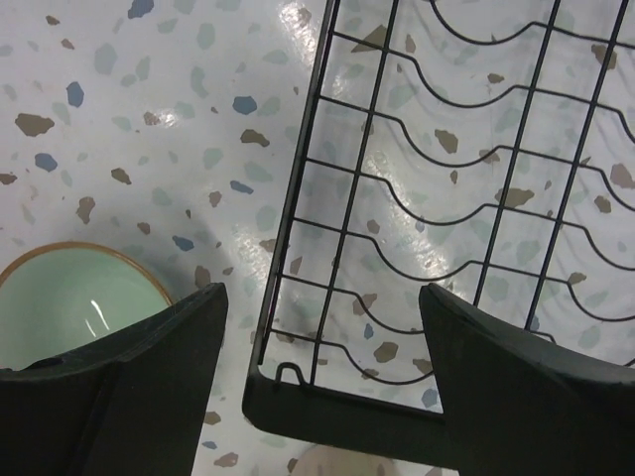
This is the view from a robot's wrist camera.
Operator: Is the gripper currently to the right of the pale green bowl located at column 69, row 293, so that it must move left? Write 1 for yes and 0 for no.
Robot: 1
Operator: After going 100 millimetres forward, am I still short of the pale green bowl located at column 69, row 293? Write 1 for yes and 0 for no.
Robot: 0
